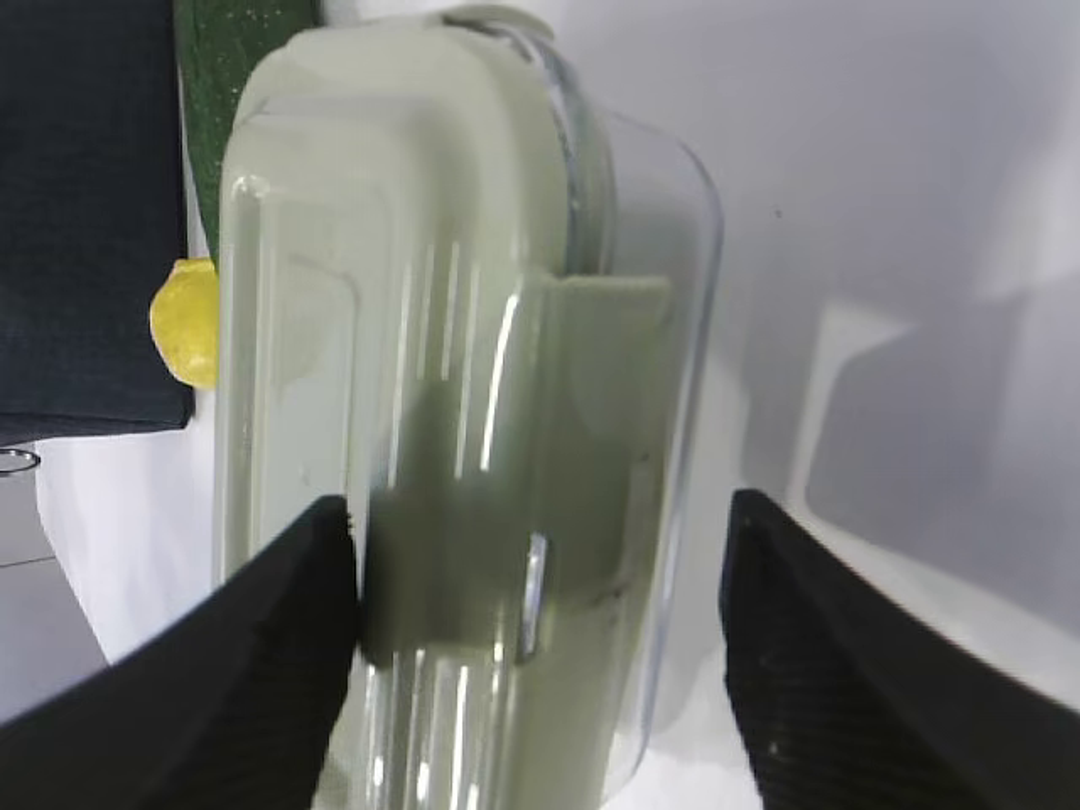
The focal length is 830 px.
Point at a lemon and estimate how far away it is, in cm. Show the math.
Pixel: (186, 302)
Opposite edges: (183, 380), (185, 260)
Size in pixels = √((185 - 183)² + (380 - 260)²) = 120 px
True size ≈ 3.8 cm
Distance from the camera = focal length · true size / size in pixels = 830 · 3.8 / 120 = 26.3 cm
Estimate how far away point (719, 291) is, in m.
0.146
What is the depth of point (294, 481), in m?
0.135
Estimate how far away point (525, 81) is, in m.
0.098
